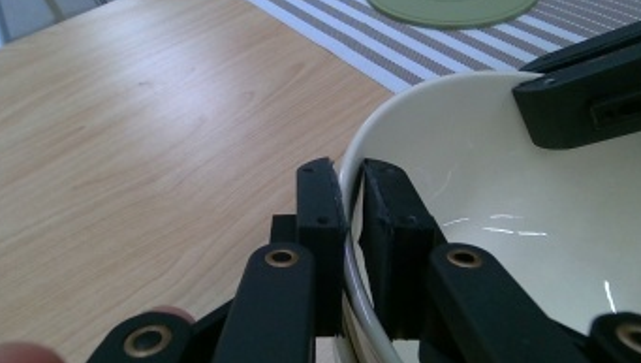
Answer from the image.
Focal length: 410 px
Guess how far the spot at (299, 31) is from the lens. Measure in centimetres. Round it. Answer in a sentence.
The camera sees the spot at (299, 31) at a depth of 36 cm.
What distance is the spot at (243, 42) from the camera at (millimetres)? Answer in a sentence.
From the lens, the spot at (243, 42) is about 355 mm away.
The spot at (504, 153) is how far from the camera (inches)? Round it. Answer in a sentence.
Measured from the camera, the spot at (504, 153) is 6 in away.
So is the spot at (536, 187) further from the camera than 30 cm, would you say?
No
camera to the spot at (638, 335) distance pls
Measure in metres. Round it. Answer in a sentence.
The spot at (638, 335) appears at a camera distance of 0.06 m.
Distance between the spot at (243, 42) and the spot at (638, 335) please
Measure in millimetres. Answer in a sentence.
As the crow flies, the spot at (243, 42) to the spot at (638, 335) is 350 mm.
